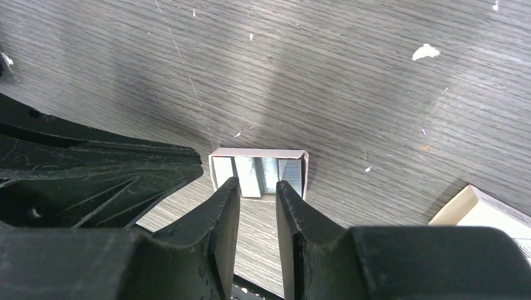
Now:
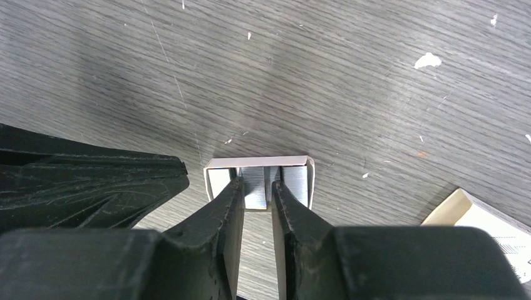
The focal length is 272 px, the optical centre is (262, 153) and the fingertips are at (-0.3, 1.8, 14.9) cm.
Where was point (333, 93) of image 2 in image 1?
[331, 88]
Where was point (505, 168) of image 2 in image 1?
[522, 164]
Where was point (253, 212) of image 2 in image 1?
[260, 201]
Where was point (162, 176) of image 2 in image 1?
[177, 163]
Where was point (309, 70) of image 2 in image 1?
[307, 66]
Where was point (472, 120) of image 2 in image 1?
[479, 112]
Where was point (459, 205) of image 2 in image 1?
[470, 203]
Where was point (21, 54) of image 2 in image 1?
[73, 62]
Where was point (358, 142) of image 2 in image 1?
[359, 135]
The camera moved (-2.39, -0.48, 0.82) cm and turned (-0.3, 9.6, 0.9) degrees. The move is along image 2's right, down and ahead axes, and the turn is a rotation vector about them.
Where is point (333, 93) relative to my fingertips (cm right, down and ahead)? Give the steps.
Match in image 1: (331, 88)
Lens distortion: small
With the camera's turn undone = (331, 88) rotated by (0.3, -9.6, -0.9) degrees = (283, 88)
Shift in x = 283 − 333 = -50 px
Pixels from centre = 283 − 262 = 21 px
Depth = (focal length × move right − pixels from centre × move ahead) ÷ shift = (272 × (-2.39) − 21 × 0.82) ÷ (-50) = (-650.08 − 17.22) ÷ (-50) = -667.3 ÷ (-50) = 13.3 cm
Right of the camera = (x − centre x) × depth ÷ focal length = (333 − 262) × 13.3 ÷ 272 = 3.5 cm
Down from the camera = (y − centre y) × depth ÷ focal length = (93 − 153) × 13.3 ÷ 272 = -2.9 cm
Offset = (right, down, depth) − fingertips = (3.5, -2.9, 13.3) − (-0.3, 1.8, 14.9) = (3.8, -4.7, -1.6) cm
Would closing now pinch that exact spot? no
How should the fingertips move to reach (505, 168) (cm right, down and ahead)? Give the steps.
Match in image 1: (522, 164)
Lens distortion: small
With the camera's turn undone = (522, 164) rotated by (0.3, -9.6, -0.9) degrees = (446, 158)
Shift in x = 446 − 505 = -59 px
Pixels from centre = 446 − 262 = 184 px
Depth = (focal length × move right − pixels from centre × move ahead) ÷ shift = (272 × (-2.39) − 184 × 0.82) ÷ (-59) = (-650.08 − 150.88) ÷ (-59) = -800.96 ÷ (-59) = 13.6 cm
Right of the camera ≈ 12.4 cm
Down from the camera ≈ 0.8 cm
Offset = (right, down, depth) − fingertips = (12.4, 0.8, 13.6) − (-0.3, 1.8, 14.9) = (12.7, -1.0, -1.3) cm
Would closing now pinch that exact spot? no
